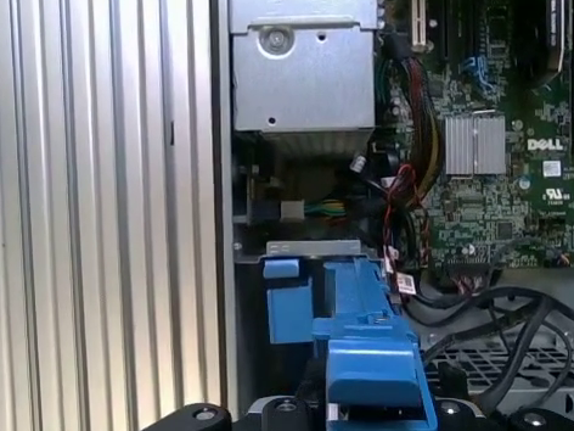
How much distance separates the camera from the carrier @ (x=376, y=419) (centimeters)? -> The camera is separated from the carrier @ (x=376, y=419) by 10.1 cm.
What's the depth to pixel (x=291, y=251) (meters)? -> Pixel (x=291, y=251) sits 0.226 m from the camera.
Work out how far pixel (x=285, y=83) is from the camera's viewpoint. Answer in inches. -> Measured from the camera, pixel (x=285, y=83) is 8.5 in away.
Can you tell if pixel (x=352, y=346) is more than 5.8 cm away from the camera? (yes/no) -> yes
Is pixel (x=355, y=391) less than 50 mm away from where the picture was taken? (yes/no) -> no
